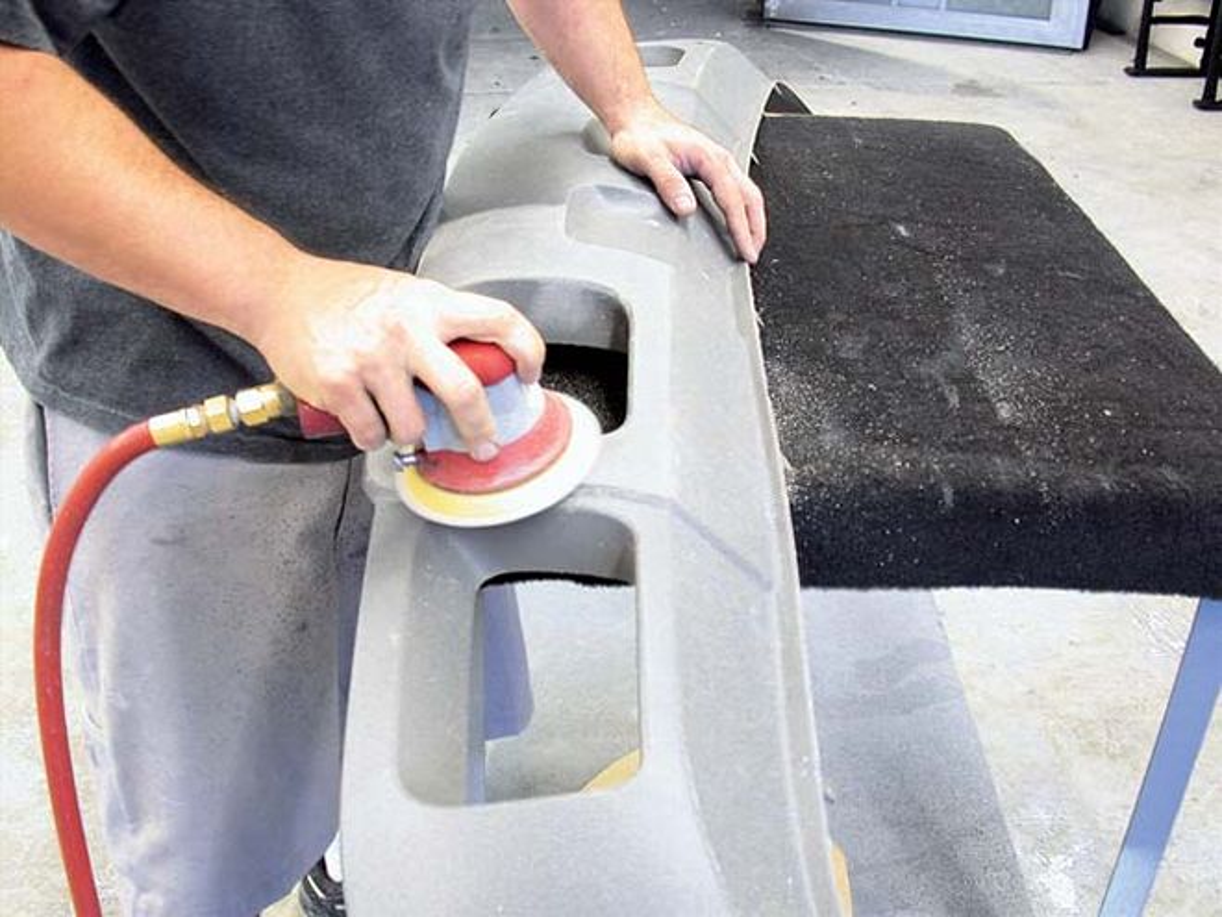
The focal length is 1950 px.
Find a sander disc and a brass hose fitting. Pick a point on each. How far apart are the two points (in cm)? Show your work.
Sander disc: pixel (515, 493), depth ~ 140.0 cm
Brass hose fitting: pixel (221, 415), depth ~ 135.5 cm
Difference across the image ~ 21.0 cm
Depth difference = 140.0 - 135.5 = 4.5 cm
Distance = sqrt(difference across the image**2 + depth difference**2) = sqrt(21.0**2 + 4.5**2) = 21.5 cm
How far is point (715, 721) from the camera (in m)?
1.336
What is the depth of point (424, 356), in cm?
129.1
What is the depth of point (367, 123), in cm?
162.6
